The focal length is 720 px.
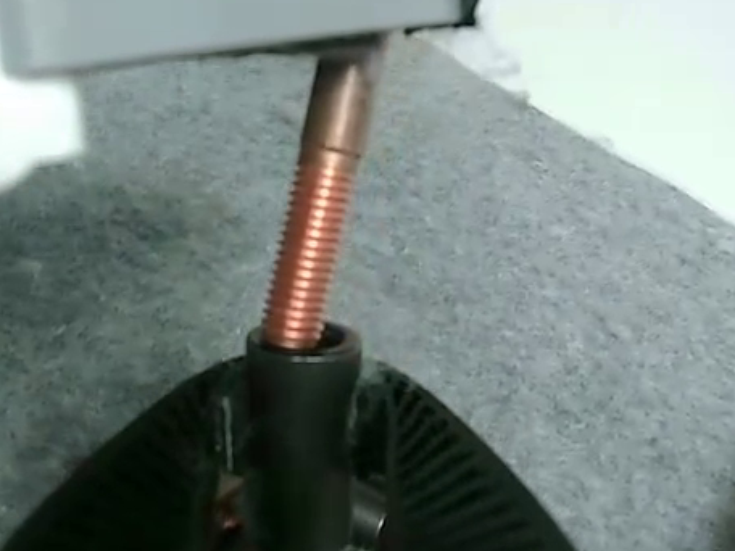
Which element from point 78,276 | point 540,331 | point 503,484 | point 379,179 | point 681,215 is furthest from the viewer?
point 681,215

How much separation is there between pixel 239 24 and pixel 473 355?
24.2 cm

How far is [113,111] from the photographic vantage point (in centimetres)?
35.6

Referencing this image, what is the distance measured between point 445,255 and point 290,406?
236 millimetres

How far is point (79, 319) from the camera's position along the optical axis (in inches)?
10.04

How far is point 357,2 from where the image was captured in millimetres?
81

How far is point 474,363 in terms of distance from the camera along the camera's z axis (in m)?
0.29

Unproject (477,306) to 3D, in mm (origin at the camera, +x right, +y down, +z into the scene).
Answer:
(48, 14, 320)

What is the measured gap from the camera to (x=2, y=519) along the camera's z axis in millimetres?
200

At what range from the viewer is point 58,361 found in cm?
24.0

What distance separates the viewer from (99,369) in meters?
0.24

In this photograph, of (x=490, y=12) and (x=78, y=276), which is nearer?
(x=78, y=276)

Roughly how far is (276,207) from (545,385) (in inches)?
5.55

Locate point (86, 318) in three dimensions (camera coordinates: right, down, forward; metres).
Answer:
(-0.099, 0.015, 0.256)

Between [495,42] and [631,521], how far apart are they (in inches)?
13.50

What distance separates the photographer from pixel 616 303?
0.35m

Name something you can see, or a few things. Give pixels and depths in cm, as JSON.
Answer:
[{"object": "black sleeve", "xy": [297, 437], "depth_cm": 11.4}]

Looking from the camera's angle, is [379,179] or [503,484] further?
[379,179]
